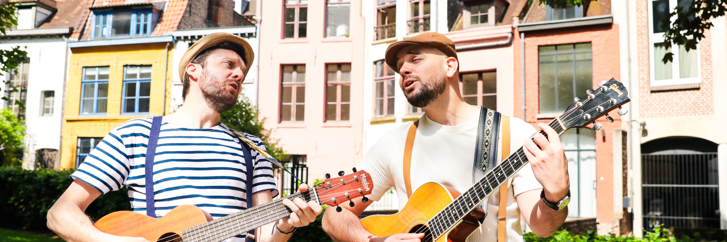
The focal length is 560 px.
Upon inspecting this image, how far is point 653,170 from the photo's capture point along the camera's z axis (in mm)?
15071

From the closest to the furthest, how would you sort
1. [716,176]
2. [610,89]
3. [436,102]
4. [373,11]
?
[610,89], [436,102], [716,176], [373,11]

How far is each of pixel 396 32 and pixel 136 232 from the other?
17226 millimetres

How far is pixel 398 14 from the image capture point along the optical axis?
62.7 ft

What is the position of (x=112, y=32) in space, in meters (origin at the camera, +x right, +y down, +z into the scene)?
(-10.38, -3.68, 23.02)

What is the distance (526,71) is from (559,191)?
602 inches

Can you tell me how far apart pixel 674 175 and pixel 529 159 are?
14650 mm

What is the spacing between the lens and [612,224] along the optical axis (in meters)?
14.6

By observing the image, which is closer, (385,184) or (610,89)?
(610,89)

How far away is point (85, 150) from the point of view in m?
22.6

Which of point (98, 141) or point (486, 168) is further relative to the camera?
point (98, 141)

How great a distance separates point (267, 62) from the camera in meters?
20.3

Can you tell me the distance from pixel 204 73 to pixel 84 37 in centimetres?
2333

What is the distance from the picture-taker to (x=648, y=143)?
50.0 ft

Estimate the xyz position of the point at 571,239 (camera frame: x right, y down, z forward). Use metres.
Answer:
(2.22, 1.27, 5.96)

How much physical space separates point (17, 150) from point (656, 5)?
23539 millimetres

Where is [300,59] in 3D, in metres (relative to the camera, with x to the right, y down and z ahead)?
(-2.26, -2.23, 20.10)

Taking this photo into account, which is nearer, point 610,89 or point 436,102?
point 610,89

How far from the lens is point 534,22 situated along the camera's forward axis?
54.7 feet

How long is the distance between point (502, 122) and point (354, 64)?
17060mm

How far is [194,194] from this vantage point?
2504mm

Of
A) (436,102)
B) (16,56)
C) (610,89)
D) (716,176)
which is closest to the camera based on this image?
(610,89)

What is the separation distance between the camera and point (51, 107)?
23.4m
